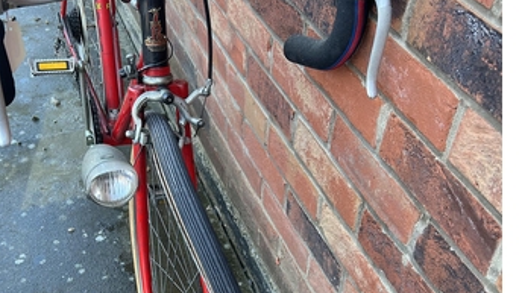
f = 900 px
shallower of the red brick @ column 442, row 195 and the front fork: the red brick
